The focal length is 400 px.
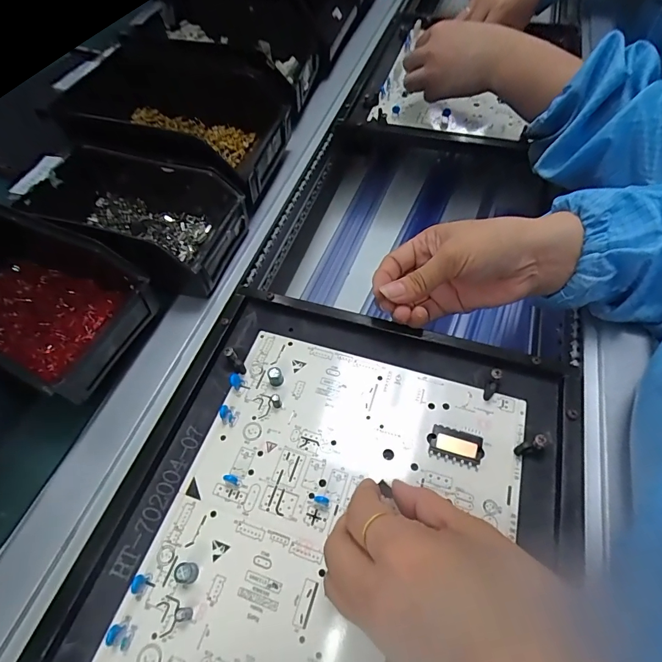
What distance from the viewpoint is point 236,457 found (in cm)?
27.2

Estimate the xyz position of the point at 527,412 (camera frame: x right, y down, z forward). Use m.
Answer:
(0.138, 0.057, 0.281)

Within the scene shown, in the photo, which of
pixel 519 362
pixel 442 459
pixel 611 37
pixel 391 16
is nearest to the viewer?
pixel 442 459

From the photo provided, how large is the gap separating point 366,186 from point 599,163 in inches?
11.68

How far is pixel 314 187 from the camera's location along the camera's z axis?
18.67 inches

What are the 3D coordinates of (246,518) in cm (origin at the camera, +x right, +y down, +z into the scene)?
(-5.3, 11.8, 25.0)

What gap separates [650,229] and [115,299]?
38.7cm

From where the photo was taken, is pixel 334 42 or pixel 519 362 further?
pixel 334 42

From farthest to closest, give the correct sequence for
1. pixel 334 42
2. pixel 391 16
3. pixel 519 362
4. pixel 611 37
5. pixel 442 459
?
1. pixel 391 16
2. pixel 334 42
3. pixel 611 37
4. pixel 519 362
5. pixel 442 459

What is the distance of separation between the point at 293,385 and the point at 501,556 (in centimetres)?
17.4

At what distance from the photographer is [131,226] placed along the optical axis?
0.390 meters

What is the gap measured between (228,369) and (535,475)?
0.745 feet

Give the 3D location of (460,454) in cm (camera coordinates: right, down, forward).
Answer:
(8.5, 8.1, 26.2)

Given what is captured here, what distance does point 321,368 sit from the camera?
305 mm

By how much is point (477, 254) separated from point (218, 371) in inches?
8.24

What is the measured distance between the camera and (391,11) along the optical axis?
0.641m

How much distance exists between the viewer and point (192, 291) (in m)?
0.336

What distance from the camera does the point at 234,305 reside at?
0.331 meters

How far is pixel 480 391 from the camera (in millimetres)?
289

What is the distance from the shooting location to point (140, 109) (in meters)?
0.444

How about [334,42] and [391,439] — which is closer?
[391,439]

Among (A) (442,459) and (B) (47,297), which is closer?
(A) (442,459)

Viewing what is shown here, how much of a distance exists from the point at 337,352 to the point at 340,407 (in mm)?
45
